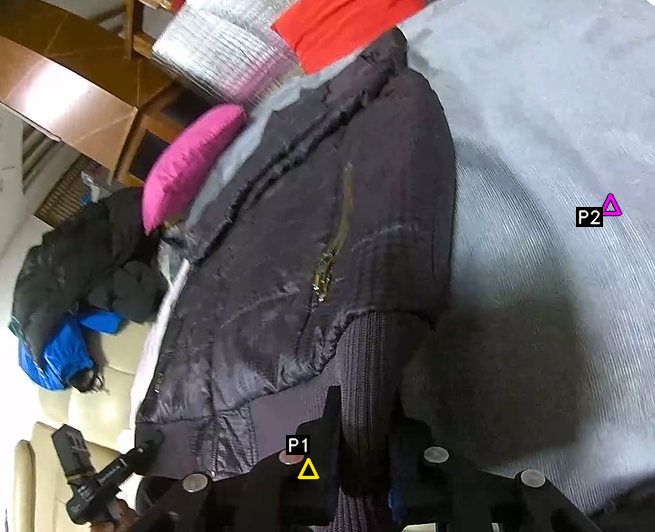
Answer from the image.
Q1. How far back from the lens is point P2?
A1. 0.096 metres.

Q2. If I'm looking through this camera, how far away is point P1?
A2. 0.066 metres.

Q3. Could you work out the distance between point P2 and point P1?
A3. 0.155 metres.

